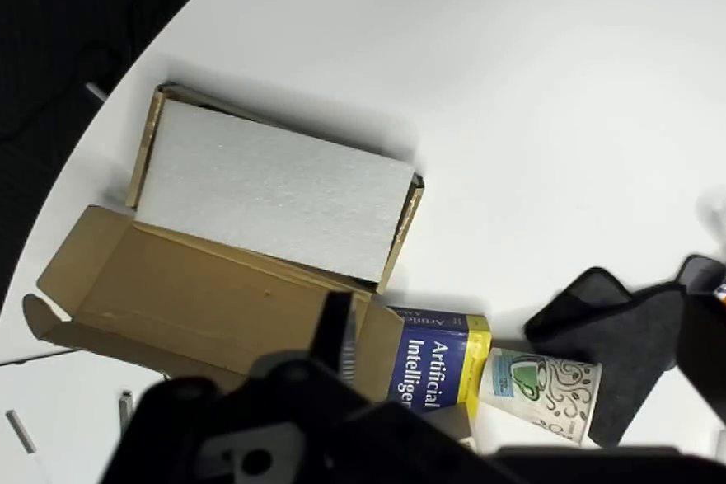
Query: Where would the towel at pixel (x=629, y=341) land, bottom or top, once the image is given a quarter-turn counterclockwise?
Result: top
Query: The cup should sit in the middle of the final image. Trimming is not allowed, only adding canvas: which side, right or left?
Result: right
